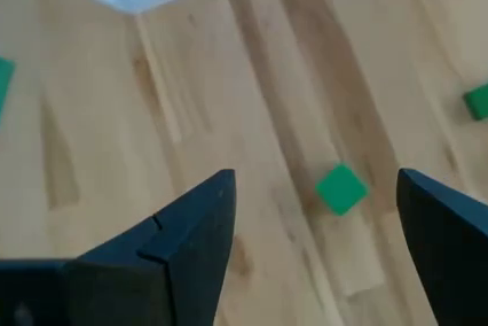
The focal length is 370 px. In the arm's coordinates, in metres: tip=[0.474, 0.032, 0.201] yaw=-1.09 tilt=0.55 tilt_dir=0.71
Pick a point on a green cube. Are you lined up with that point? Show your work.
Green cube: at (340, 187)
Where the gripper would land: (332, 185)
Offset right in the picture ~ 0.006 m
Offset up in the picture ~ -0.002 m
Picture right, in the arm's axes = (cos(yaw), sin(yaw)) = (cos(-1.09), sin(-1.09)) = (0.462, -0.887)
Picture up, in the arm's axes = (-sin(yaw), cos(yaw)) = (0.887, 0.462)
Move = offset right * picture right + offset up * picture up = 0.006 * (0.462, -0.887) + (-0.002) * (0.887, 0.462) = (0.001, -0.006) m
New position = tip + move = (0.474, 0.032) + (0.001, -0.006) = (0.475, 0.026) m
Distance to move = sqrt(0.001**2 + (-0.006)**2) = 0.006 m
Lined up (within 0.02 m)? 0.006 < 0.02, so yes
